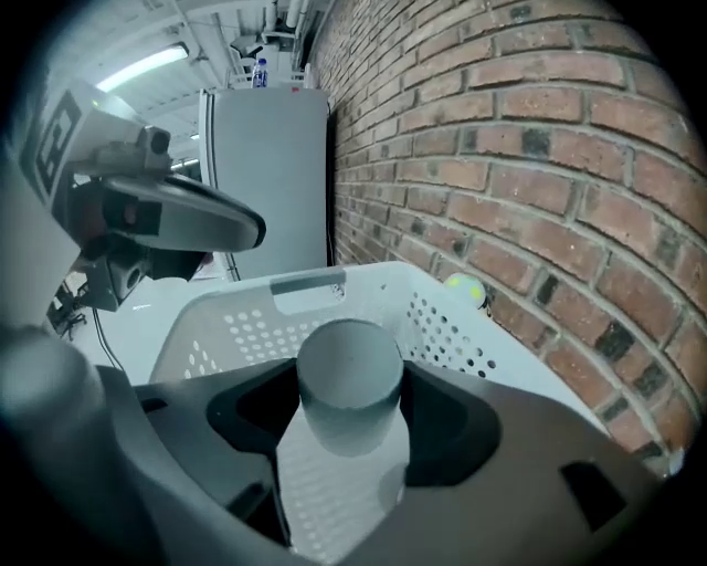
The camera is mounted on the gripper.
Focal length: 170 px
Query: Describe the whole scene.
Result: A gripper holds a grey cylindrical object above a white plastic laundry basket with holes in its sides. A brick wall runs along the right, and a tall grey appliance that looks like a refrigerator stands behind the basket with a bottle on top. On the left is part of a white robot arm, with a bright ceiling light above it.
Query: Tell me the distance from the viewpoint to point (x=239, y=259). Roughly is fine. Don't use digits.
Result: Twenty-nine inches
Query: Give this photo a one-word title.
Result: Robotics
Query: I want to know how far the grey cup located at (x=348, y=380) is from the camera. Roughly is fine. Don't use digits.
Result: Three inches
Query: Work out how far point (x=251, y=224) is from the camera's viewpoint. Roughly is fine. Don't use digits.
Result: Three inches
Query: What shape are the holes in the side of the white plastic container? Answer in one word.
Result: Round
